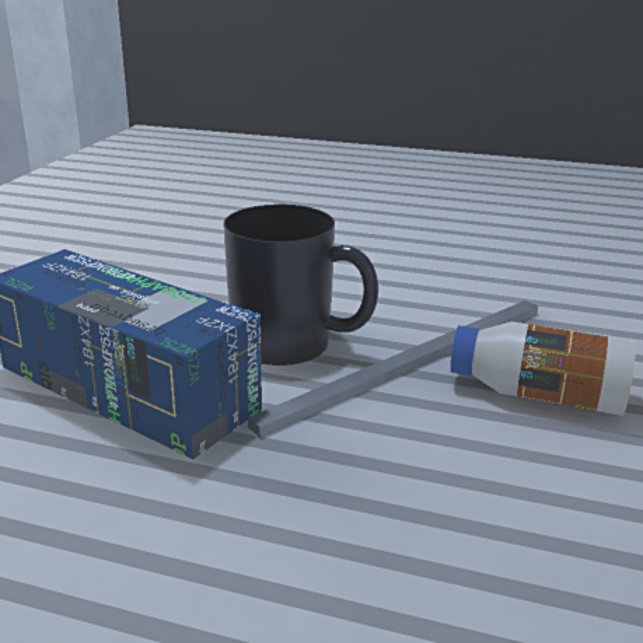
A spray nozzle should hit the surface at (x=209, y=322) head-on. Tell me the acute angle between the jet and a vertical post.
around 0 deg
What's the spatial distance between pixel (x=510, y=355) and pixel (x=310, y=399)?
around 12.0 cm
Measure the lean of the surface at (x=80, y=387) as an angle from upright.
around 0 deg
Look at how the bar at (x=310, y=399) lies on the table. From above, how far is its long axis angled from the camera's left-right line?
around 39 deg
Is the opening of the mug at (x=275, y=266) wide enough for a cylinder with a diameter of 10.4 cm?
no
